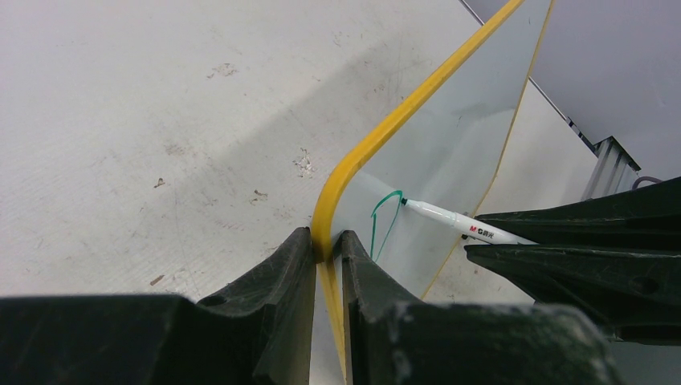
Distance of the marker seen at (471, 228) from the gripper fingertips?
Looks like 3.8 inches.

